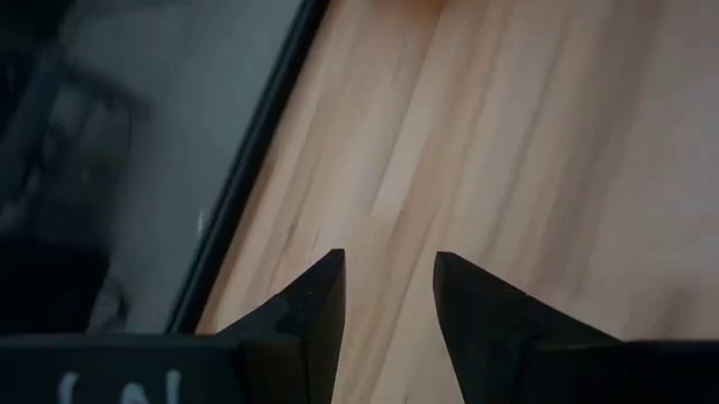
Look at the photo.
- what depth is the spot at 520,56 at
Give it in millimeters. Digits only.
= 249
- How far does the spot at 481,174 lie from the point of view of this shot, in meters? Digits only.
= 0.239
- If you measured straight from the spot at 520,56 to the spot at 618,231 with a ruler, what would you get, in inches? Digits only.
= 5.2
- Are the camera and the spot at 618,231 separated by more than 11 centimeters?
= yes
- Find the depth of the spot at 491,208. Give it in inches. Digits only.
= 9.0
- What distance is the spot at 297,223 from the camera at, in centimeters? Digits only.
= 30.7
